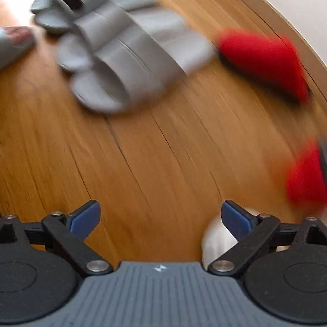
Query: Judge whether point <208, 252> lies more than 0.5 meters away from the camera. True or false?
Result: False
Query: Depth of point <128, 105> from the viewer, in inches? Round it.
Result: Approx. 10 inches
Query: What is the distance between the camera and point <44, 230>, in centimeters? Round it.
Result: Approx. 8 centimeters
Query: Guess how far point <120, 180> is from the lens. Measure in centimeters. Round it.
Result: Approx. 23 centimeters
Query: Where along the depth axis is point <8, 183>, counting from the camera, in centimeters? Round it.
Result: Approx. 20 centimeters
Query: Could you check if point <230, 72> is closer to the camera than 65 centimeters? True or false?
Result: True
